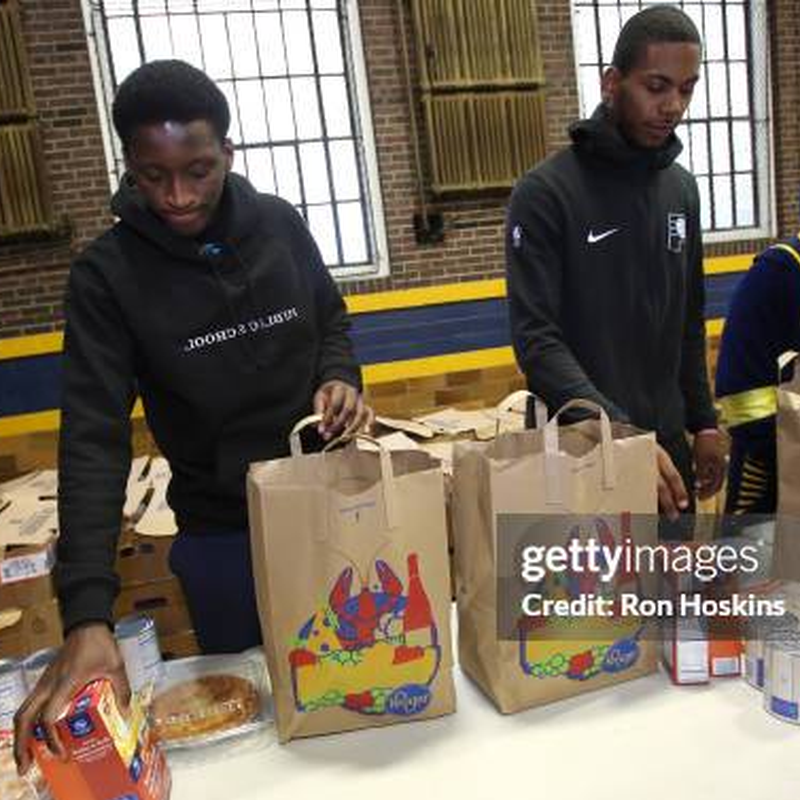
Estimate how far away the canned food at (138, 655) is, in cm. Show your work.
Edge pixels: (132, 616), (148, 695)
Actual span ≈ 12.2 cm
Span in the image = √((148 − 132)² + (695 − 616)²) = 81 px
Focal length ≈ 750 px
Depth = focal length × actual span ÷ span in the image = 750 × 12.2 ÷ 81 = 113.0 cm
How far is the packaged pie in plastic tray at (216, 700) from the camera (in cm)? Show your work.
Edge pixels: (151, 701), (266, 701)
Actual span ≈ 16.4 cm
Span in the image = 266 − 151 = 115 px
Depth = focal length × actual span ÷ span in the image = 750 × 16.4 ÷ 115 = 107.0 cm
